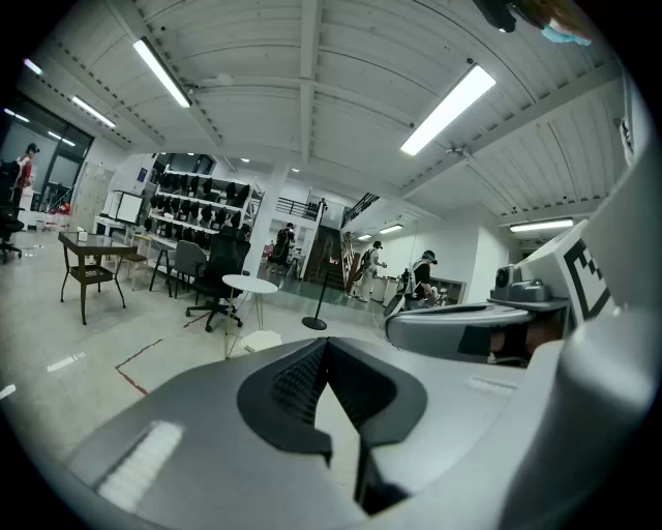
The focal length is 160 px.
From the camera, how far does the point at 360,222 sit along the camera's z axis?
15.985 ft

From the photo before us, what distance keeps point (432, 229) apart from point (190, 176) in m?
5.11

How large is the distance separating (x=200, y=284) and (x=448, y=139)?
3.31m

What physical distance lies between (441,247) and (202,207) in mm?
4661

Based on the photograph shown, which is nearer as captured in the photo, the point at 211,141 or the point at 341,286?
the point at 211,141

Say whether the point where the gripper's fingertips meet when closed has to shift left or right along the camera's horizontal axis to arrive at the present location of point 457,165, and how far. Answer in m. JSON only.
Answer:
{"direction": "right", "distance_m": 1.692}

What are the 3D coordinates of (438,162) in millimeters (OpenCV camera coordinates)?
(1666, -1518, 1789)

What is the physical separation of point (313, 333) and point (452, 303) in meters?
2.49

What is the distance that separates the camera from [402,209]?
3784mm

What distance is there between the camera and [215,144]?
2222mm

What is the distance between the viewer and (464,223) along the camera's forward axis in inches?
98.17

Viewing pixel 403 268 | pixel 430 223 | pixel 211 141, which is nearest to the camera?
pixel 211 141

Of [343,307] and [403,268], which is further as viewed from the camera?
[403,268]

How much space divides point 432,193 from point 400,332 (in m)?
3.50

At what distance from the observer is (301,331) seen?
2.04m

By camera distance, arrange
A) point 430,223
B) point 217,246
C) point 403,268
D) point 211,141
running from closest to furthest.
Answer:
point 217,246
point 211,141
point 430,223
point 403,268

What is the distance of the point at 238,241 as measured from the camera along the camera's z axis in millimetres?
1867

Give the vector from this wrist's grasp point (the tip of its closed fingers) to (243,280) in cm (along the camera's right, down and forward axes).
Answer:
(-74.8, 9.2, 119.9)

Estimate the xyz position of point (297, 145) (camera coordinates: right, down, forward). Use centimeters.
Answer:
(-51.0, -212.0, 238.3)

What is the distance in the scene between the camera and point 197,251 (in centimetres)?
153.1

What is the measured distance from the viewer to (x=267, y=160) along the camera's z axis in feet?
8.49

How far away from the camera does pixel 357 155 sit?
2318 mm

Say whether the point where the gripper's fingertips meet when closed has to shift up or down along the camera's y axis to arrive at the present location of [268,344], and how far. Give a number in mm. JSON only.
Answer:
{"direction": "down", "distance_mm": 465}

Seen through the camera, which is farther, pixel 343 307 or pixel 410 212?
pixel 410 212

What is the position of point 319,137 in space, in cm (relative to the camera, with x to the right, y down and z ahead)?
(-10.8, -201.0, 207.9)

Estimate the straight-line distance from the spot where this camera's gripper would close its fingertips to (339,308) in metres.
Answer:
2.89

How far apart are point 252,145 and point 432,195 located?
12.106 ft
